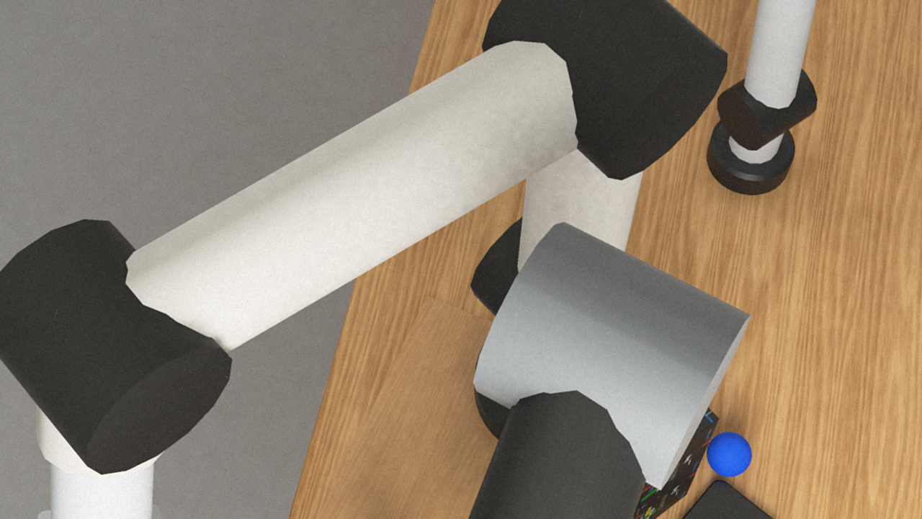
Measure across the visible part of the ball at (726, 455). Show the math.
True span ≈ 3.9 cm
Edges: (713, 469), (744, 438)
Span in pixels = √((744 − 713)² + (469 − 438)²) = 44 px
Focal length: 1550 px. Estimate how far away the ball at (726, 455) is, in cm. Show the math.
Depth = focal length × true span / span in pixels = 1550 × 3.9 / 44 = 137.4 cm
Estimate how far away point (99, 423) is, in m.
0.864
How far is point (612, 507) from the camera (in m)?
0.744
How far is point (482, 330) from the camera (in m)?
1.450
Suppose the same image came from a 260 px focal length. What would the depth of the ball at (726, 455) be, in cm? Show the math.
Depth = focal length × true span / span in pixels = 260 × 3.9 / 44 = 23.0 cm
